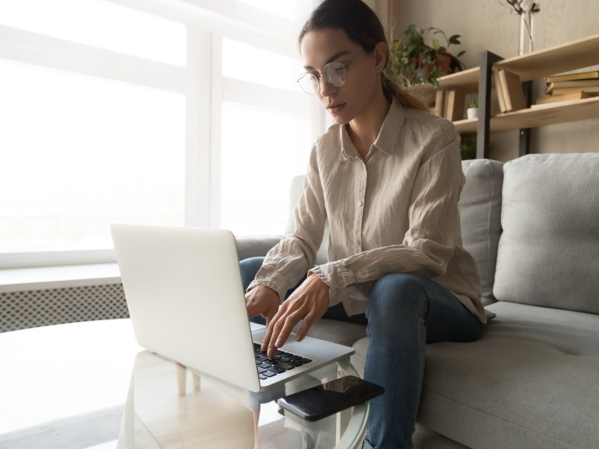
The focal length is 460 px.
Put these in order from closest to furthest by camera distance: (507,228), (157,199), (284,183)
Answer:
(507,228) → (157,199) → (284,183)

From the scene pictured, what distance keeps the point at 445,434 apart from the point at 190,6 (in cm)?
224

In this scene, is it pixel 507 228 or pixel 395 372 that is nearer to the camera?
pixel 395 372

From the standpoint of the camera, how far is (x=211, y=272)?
58cm

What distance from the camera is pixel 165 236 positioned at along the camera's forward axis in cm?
64

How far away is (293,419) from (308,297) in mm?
259

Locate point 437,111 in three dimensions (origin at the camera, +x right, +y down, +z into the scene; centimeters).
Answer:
(81, -66, 267)

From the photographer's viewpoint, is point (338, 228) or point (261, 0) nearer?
point (338, 228)

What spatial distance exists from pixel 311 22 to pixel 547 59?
1.63 m

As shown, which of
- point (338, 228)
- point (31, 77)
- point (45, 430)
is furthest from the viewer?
point (31, 77)

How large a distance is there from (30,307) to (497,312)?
1513 millimetres

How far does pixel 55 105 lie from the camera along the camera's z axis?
2041mm

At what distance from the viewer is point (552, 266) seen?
3.98 ft

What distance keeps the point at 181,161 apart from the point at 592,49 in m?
2.01

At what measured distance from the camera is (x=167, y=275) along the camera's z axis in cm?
67

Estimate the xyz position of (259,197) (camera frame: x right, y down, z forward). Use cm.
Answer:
(-24, -16, 276)

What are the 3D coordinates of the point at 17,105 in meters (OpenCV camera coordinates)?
(-1.19, -0.50, 1.95)

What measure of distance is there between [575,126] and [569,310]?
4.89 feet

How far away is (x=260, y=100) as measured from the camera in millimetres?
2734

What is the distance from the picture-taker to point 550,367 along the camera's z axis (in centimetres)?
78

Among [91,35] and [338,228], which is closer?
[338,228]

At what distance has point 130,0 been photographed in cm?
218

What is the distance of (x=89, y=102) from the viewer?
214 centimetres
